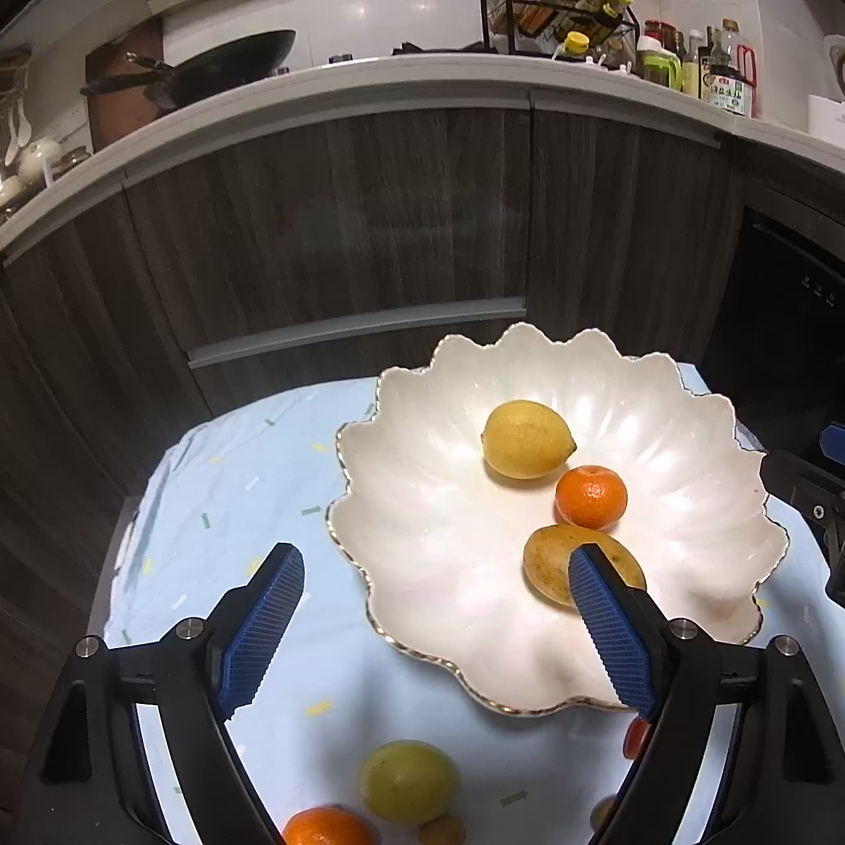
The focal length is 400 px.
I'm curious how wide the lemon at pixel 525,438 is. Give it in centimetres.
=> 5.8 centimetres
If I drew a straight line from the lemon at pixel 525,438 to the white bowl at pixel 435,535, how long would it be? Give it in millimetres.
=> 86 millimetres
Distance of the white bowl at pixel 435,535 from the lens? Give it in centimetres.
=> 25.6 centimetres
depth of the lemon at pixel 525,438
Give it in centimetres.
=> 25.0 centimetres
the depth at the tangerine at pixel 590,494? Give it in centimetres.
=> 22.8 centimetres
